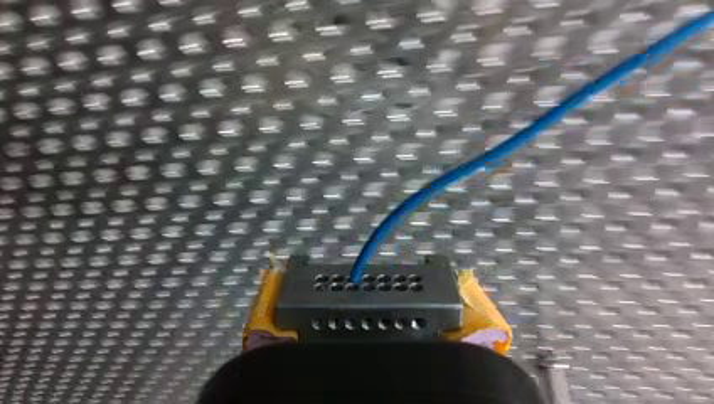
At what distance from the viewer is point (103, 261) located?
308 mm

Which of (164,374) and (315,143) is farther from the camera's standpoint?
(164,374)

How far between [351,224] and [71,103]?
14.4cm

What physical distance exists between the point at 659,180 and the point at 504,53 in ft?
0.301

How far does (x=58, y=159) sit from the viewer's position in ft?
0.856

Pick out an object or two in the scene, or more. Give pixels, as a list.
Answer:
- blue cable (506,147)

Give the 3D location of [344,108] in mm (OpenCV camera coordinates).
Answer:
(-6, -47, 219)

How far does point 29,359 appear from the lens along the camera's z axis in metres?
0.399

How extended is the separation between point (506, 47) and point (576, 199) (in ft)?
0.266

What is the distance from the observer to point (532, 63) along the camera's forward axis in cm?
19.6

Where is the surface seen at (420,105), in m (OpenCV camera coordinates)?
(0.026, -0.047, 0.213)

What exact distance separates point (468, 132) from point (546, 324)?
0.439 feet

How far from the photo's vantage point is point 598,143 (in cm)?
21.3

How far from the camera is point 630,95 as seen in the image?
7.82 inches

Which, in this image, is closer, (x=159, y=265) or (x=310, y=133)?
(x=310, y=133)

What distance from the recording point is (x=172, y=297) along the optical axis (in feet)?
1.055

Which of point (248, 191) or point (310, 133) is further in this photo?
point (248, 191)

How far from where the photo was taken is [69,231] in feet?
0.968
